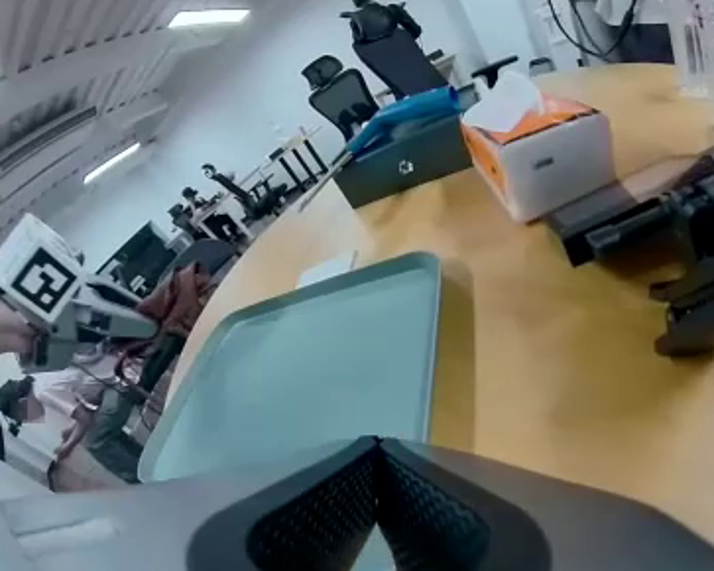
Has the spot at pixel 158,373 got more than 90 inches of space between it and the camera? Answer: no
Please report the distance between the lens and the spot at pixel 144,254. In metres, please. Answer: It's about 3.949 metres away.
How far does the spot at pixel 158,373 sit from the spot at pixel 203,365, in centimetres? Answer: I'd say 157.9 centimetres.
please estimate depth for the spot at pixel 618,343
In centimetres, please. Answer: I'd estimate 12.2 centimetres.
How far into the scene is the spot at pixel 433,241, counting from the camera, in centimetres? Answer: Maybe 29.0 centimetres.
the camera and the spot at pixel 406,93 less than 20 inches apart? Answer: no
